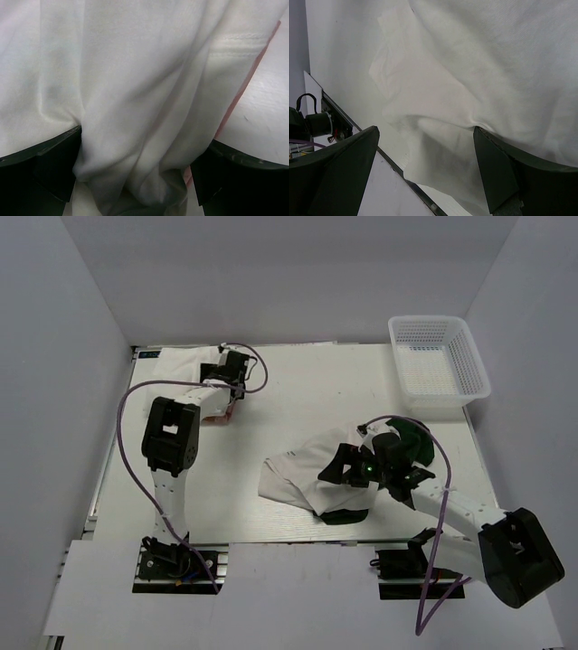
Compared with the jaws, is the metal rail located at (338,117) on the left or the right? left
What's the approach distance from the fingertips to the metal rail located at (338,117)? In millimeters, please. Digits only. 192
